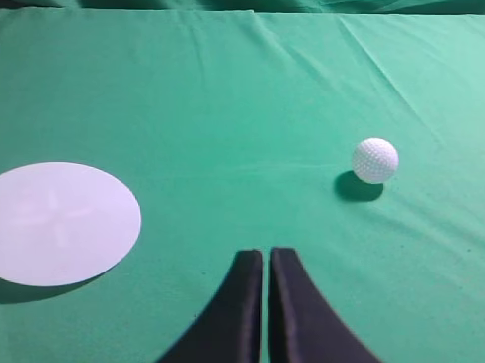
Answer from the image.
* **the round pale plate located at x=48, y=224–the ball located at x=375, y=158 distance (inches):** 10.2
